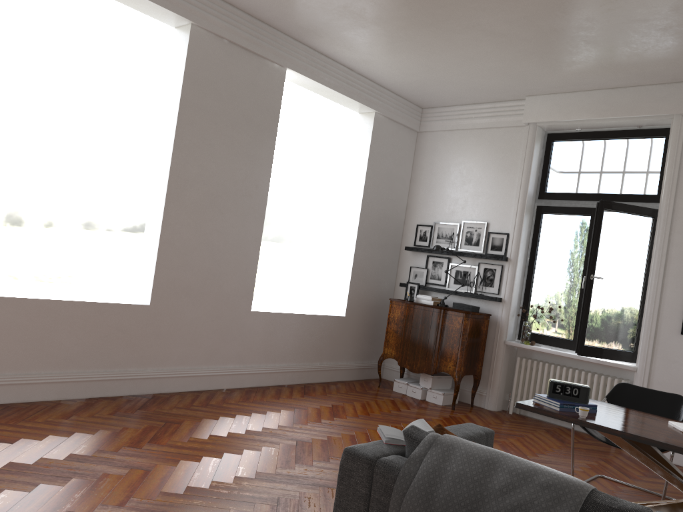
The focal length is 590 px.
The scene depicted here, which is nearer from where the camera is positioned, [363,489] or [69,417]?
[363,489]

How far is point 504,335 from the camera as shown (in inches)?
294

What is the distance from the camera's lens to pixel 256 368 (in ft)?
22.4

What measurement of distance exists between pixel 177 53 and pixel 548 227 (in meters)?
4.86

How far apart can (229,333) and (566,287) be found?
162 inches

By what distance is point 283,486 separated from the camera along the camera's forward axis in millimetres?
3950

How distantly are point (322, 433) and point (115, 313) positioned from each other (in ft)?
7.26

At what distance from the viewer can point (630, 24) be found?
5.20 m

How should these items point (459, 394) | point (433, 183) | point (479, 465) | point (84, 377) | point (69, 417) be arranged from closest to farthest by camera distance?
point (479, 465)
point (69, 417)
point (84, 377)
point (459, 394)
point (433, 183)

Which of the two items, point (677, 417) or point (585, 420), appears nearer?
point (585, 420)

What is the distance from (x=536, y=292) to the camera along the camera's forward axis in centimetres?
755

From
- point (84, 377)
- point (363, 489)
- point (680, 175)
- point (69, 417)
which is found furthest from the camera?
point (680, 175)

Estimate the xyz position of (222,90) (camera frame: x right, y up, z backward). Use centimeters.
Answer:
(-123, 184, -610)

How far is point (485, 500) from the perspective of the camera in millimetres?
2388

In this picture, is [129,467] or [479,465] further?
[129,467]

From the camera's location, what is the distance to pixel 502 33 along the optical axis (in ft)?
18.9

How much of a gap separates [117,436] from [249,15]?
14.3 feet

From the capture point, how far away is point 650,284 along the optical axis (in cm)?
642

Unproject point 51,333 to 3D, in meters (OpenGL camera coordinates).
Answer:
(-2.50, -0.56, -5.08)

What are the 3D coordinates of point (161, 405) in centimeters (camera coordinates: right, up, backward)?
(-167, -127, -550)

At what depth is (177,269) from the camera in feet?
19.5

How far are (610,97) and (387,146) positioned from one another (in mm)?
2842

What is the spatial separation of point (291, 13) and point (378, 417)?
14.0 ft
